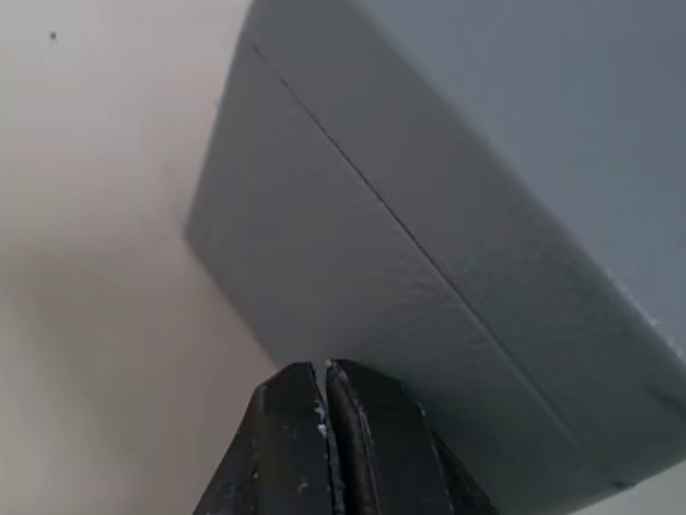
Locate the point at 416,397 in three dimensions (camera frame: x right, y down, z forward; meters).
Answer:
(0.009, 0.017, 0.088)

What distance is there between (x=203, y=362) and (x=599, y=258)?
0.203ft

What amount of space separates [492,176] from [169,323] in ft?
0.192

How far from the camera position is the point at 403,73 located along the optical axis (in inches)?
3.00

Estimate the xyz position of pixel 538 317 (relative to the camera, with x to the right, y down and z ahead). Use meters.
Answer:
(0.019, 0.006, 0.074)

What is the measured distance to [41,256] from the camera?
0.355 ft

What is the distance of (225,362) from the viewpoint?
0.111m

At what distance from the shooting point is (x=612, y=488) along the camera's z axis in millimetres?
76

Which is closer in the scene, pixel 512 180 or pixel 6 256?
pixel 512 180

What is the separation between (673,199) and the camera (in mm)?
79

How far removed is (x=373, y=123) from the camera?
80 millimetres

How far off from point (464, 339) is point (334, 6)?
3.8 cm

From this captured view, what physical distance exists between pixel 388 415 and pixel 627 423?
2.3cm

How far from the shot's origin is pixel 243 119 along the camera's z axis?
0.311ft

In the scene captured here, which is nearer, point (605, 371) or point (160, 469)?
point (605, 371)

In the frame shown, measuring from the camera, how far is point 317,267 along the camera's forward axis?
0.310 feet

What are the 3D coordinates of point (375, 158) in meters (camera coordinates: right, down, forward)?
(0.003, -0.011, 0.081)

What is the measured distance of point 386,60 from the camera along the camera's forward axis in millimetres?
77
